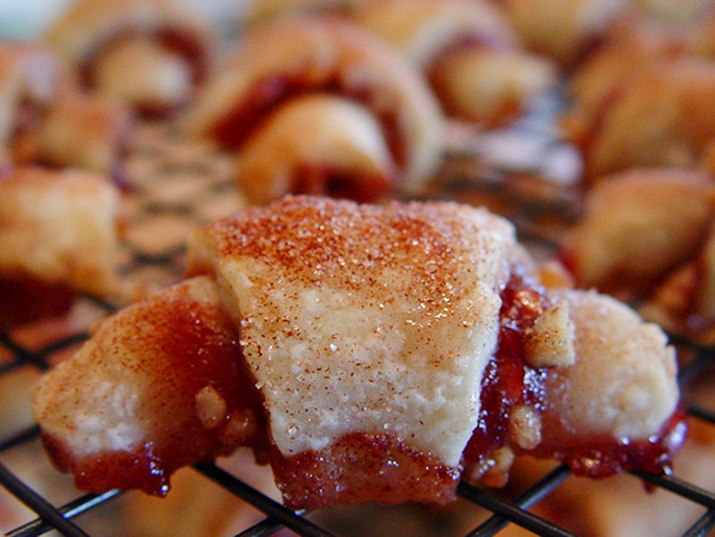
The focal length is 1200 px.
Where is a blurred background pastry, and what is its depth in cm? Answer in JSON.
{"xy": [320, 114], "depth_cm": 18.3}
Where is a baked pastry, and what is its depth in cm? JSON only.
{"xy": [364, 362], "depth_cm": 10.4}
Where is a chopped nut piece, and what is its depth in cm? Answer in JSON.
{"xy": [552, 339], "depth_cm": 10.9}
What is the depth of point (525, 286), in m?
0.12
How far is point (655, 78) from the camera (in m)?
0.17
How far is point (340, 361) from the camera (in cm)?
10.4
